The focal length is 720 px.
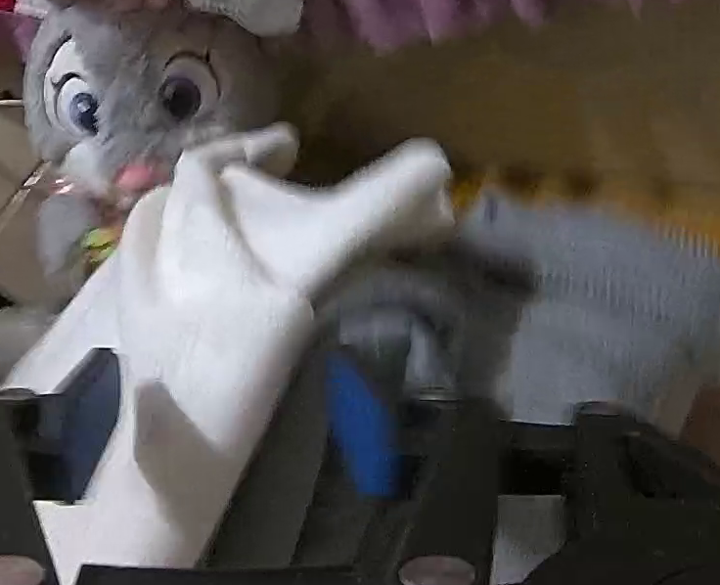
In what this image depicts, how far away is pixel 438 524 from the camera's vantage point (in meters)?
0.072

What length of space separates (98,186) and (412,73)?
24.7 cm

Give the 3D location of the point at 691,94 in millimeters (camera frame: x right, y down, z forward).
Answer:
(172, -93, 335)

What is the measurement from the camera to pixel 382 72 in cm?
49.0

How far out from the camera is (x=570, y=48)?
0.360m

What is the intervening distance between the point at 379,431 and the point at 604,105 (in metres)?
0.335

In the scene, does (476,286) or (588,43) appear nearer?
(476,286)

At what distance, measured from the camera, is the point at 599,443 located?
0.095m

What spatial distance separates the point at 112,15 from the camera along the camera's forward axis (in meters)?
0.469

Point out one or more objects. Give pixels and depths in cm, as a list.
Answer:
- grey cloth [605, 305]: 23.1 cm

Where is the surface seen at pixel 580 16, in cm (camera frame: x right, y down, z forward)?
(11.3, -13.0, 33.1)

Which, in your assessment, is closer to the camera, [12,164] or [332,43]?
[332,43]

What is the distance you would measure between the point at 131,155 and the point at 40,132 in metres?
0.097

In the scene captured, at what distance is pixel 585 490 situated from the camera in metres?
0.078

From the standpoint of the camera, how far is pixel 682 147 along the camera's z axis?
14.86 inches

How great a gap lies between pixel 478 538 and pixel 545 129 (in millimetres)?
412

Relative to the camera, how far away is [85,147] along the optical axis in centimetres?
51.6
